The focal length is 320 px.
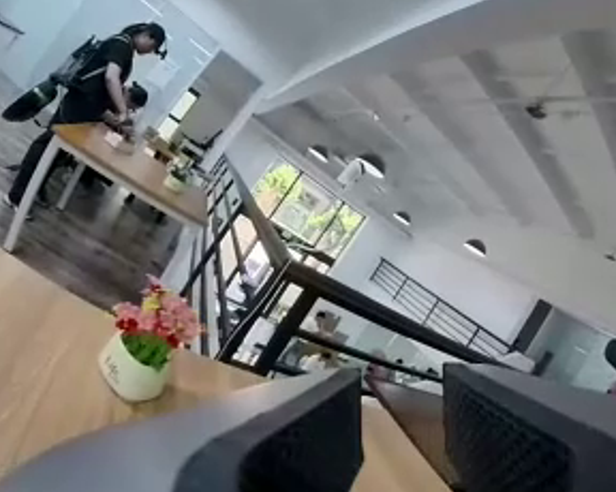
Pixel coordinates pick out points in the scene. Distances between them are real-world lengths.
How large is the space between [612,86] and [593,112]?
0.358 m

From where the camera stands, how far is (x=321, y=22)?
14.236 feet

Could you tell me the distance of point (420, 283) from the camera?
6486mm

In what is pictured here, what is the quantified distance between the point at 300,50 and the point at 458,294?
5.507 meters

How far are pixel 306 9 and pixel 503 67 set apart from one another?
3.173 meters

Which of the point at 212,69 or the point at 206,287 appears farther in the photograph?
the point at 212,69

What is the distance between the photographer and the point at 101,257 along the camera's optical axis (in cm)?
236.0

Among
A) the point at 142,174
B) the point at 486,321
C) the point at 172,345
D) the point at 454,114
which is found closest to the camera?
the point at 172,345

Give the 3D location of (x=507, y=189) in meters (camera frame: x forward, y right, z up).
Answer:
(5.030, 3.588, 0.989)

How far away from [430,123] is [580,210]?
2940 millimetres

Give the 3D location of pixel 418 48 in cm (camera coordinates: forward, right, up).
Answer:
(135.1, 50.5, 98.5)

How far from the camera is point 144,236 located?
10.573ft

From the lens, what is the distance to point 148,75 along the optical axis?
14.182ft

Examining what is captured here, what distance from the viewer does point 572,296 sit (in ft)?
15.593

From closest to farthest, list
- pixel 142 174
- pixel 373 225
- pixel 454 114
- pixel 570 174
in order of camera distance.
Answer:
pixel 142 174
pixel 570 174
pixel 454 114
pixel 373 225

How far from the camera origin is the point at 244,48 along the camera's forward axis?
456.3 cm

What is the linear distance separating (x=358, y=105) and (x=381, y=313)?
5.289m

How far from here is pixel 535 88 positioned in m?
2.651

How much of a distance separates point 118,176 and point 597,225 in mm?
6083

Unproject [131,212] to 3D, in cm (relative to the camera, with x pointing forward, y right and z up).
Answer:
(349.0, -192.6, 31.9)

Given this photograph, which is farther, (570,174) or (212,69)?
(212,69)

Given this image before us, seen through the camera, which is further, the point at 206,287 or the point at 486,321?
the point at 486,321

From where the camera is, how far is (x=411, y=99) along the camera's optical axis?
4395 millimetres
